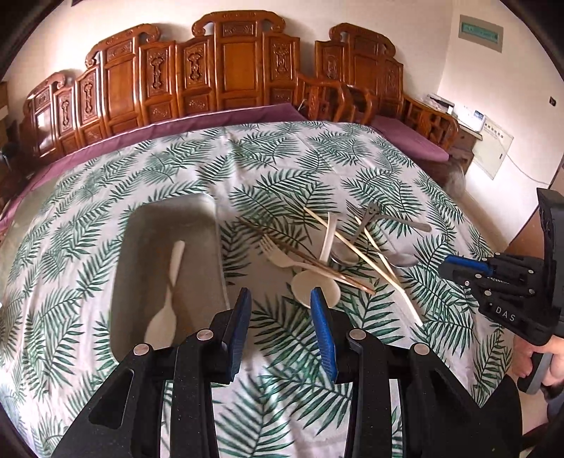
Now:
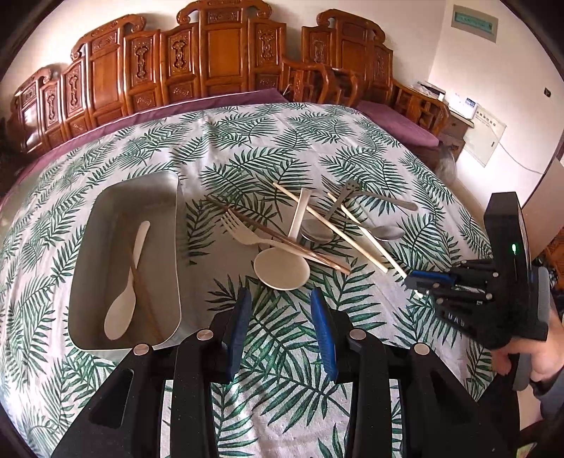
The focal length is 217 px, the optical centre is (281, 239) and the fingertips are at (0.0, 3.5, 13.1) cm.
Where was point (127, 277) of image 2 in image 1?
[164, 294]
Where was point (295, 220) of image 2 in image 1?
[326, 244]
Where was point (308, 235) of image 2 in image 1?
[338, 259]
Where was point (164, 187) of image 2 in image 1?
[199, 208]
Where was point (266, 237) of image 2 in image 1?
[299, 260]
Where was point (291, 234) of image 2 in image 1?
[322, 258]
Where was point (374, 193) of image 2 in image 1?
[393, 216]
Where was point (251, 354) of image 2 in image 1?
[289, 367]
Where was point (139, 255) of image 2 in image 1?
[176, 274]
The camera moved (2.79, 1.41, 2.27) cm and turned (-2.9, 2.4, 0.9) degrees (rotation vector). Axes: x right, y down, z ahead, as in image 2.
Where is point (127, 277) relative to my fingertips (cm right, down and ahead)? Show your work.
Same point in image 1: (164, 294)
Lens distortion: too large to triangulate
Depth ≈ 19.7 cm
Right of the camera ≈ -17.4 cm
Down from the camera ≈ 4.2 cm
Offset = (right, down, depth) - fingertips = (-17.4, 4.2, 19.7) - (0.0, 3.5, 13.1) = (-17.4, 0.7, 6.6) cm
Between the fingers? no
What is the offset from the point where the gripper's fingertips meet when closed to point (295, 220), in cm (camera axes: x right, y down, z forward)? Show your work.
Same point in image 1: (326, 244)
Lens distortion: small
Without the rotation = (326, 244) rotated by (2.9, -2.4, -0.9) degrees = (317, 232)
Shift in x = 317 - 295 = 22 px
Pixels from centre = 317 - 281 = 36 px
Depth = (focal length · move right - pixels from centre · move ahead) / shift = (217 · 2.79 - 36 · 2.27) / 22 = (605.43 - 81.72) / 22 = 523.71 / 22 = 23.8 cm
Right of the camera = (x - centre x) · depth / focal length = (295 - 281) · 23.8 / 217 = 1.5 cm
Down from the camera = (y - centre y) · depth / focal length = (220 - 239) · 23.8 / 217 = -2.1 cm
Offset = (right, down, depth) - fingertips = (1.5, -2.1, 23.8) - (0.0, 3.5, 13.1) = (1.5, -5.6, 10.7) cm
Between the fingers? no
